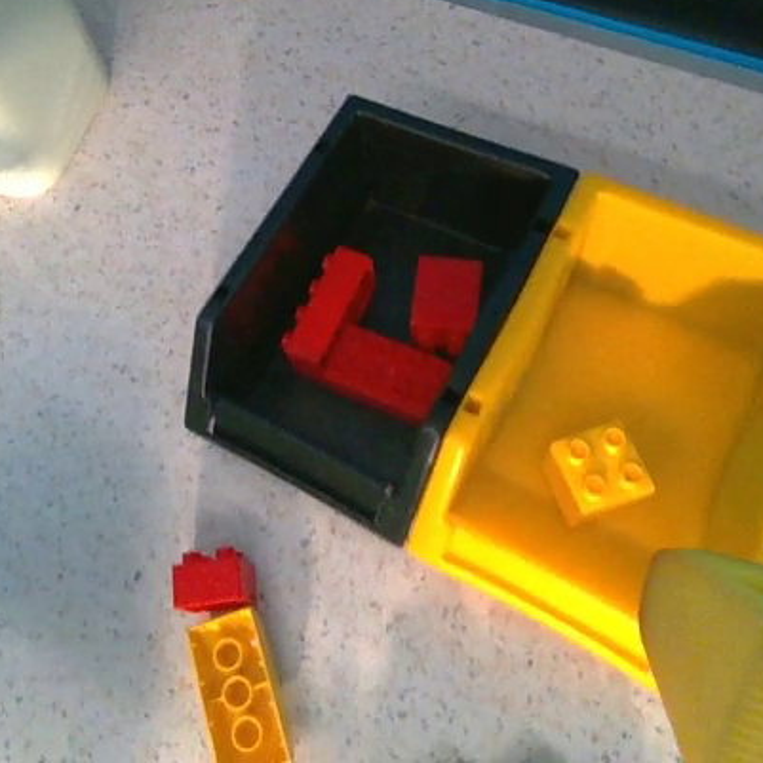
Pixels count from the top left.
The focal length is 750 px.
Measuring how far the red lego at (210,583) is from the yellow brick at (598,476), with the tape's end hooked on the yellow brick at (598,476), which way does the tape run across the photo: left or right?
left

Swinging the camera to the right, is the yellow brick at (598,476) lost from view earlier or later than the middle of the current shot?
later

